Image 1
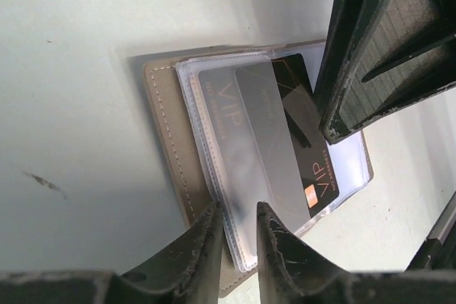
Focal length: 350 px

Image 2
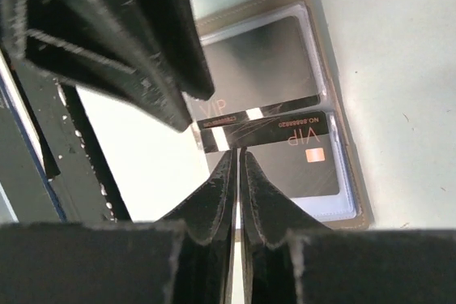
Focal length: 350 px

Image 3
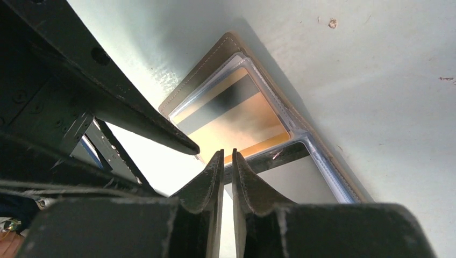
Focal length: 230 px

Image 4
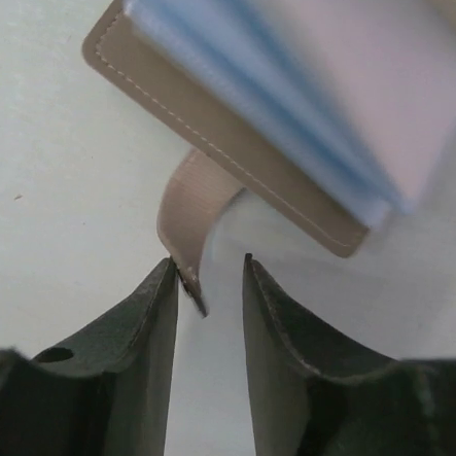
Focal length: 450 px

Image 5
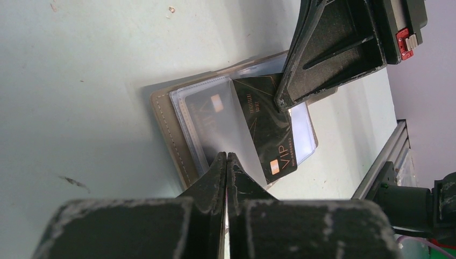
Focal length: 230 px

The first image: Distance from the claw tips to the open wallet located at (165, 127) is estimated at 1.8 inches.
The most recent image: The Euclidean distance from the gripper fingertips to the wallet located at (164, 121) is 1.8 inches.
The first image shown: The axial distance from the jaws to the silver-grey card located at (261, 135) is 1.4 inches.
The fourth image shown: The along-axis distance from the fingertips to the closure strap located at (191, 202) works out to 0.8 inches.
